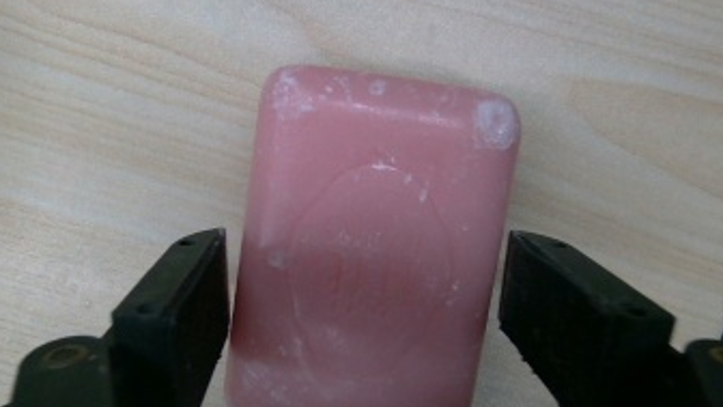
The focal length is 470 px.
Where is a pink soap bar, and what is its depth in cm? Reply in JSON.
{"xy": [384, 166], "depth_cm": 7.7}
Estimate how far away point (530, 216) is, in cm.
11.9
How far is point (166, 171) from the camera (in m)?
0.121
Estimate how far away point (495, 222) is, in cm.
7.8
